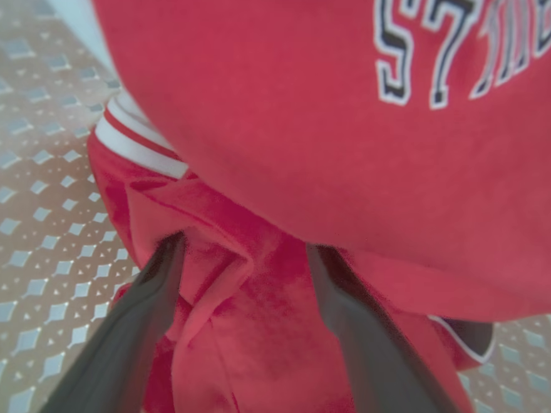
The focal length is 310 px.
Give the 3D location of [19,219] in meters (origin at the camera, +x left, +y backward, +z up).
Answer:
(0.108, -0.120, -0.006)

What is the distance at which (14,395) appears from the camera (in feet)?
0.331

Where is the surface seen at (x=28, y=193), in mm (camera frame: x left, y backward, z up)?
(106, -123, 5)

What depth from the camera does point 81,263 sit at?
14.5 cm

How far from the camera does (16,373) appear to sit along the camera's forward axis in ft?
0.344

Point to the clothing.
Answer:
(354, 169)

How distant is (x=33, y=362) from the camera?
0.365 ft

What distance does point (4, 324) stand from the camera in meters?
0.107

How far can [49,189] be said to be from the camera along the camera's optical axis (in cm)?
13.2

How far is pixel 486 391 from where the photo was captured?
214 millimetres

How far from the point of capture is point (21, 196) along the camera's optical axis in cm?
12.0
